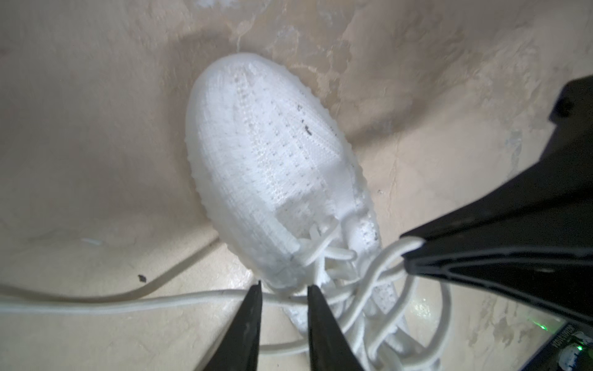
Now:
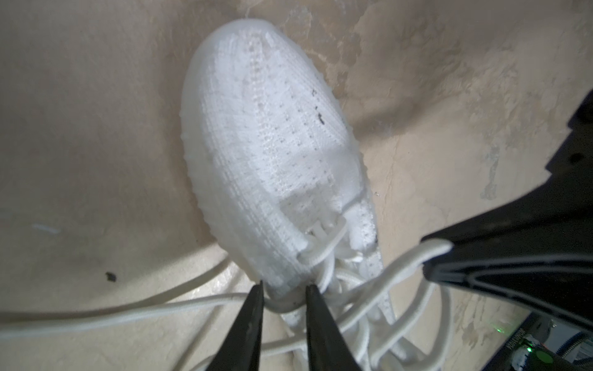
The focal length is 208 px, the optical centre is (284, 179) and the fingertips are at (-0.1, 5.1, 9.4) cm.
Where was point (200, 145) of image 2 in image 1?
[201, 166]
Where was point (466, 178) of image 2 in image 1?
[482, 167]
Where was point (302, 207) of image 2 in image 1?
[299, 212]
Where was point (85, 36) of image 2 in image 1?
[108, 85]
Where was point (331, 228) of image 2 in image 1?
[326, 230]
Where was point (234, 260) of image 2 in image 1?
[241, 261]
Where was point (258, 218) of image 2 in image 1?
[253, 226]
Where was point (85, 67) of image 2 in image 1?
[109, 110]
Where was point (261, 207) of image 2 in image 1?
[254, 216]
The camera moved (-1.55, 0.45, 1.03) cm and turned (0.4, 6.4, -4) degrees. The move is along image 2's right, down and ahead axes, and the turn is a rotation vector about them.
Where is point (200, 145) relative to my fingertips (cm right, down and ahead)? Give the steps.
In image 1: (201, 166)
Lens distortion: small
With the camera's turn undone = (201, 166) rotated by (-0.4, -6.4, 4) degrees = (174, 160)
Parallax in x = 174 - 200 = -26 px
Pixels from centre = 174 - 284 = -110 px
Depth = (focal length * move right - pixels from centre * move ahead) / parallax = (208 * (-1.55) - (-110) * 1.03) / (-26) = (-322.4 - (-113.3)) / (-26) = -209.1 / (-26) = 8.0 cm
Right of the camera = (x - centre x) * depth / focal length = (200 - 284) * 8.0 / 208 = -3.2 cm
Down from the camera = (y - centre y) * depth / focal length = (145 - 179) * 8.0 / 208 = -1.3 cm
Offset = (right, down, depth) - fingertips = (-3.2, -1.3, 8.0) - (-0.1, 5.1, 9.4) = (-3.1, -6.4, -1.4) cm
Would closing now pinch that exact spot? no
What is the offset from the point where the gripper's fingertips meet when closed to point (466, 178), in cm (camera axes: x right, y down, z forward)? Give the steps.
In image 1: (482, 167)
Lens distortion: small
With the camera's turn undone = (482, 167) rotated by (-0.4, -6.4, 4) degrees = (442, 181)
Parallax in x = 442 - 466 = -24 px
Pixels from centre = 442 - 284 = 158 px
Depth = (focal length * move right - pixels from centre * move ahead) / parallax = (208 * (-1.55) - 158 * 1.03) / (-24) = (-322.4 - 162.74) / (-24) = -485.14 / (-24) = 20.2 cm
Right of the camera = (x - centre x) * depth / focal length = (466 - 284) * 20.2 / 208 = 17.7 cm
Down from the camera = (y - centre y) * depth / focal length = (178 - 179) * 20.2 / 208 = -0.1 cm
Offset = (right, down, depth) - fingertips = (17.7, -0.1, 20.2) - (-0.1, 5.1, 9.4) = (17.8, -5.2, 10.8) cm
Would closing now pinch that exact spot? no
